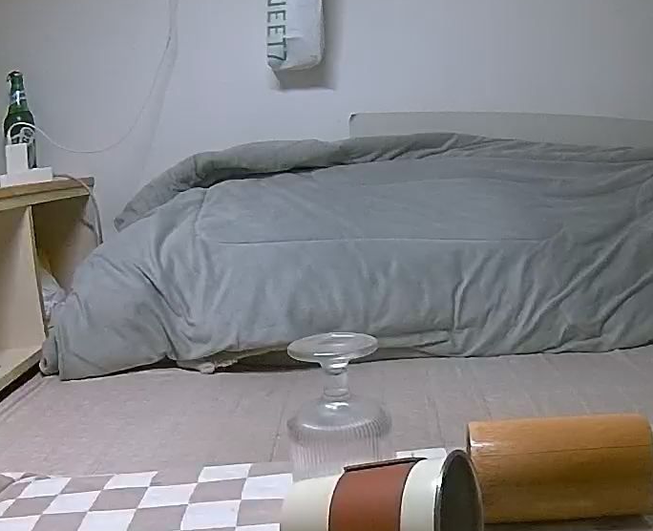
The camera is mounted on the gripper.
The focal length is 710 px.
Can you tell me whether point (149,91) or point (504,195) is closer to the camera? point (504,195)
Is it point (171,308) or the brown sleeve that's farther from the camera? point (171,308)
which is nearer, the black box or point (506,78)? Not found.
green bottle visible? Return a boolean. True
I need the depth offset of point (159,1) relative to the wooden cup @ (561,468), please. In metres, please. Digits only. 1.05
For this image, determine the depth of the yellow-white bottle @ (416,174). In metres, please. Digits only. Not in the image.
